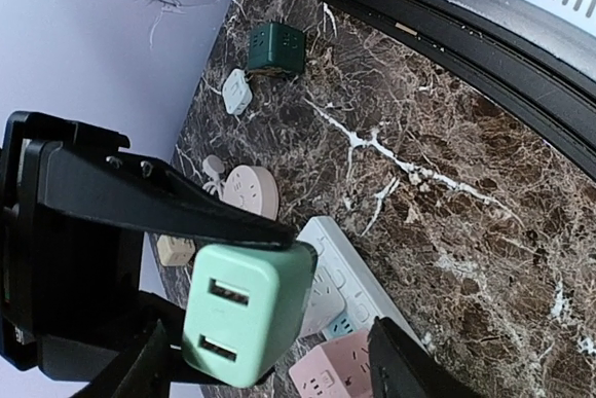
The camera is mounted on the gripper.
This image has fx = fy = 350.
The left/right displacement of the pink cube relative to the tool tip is five centimetres right.
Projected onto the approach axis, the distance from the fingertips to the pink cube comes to eight centimetres.
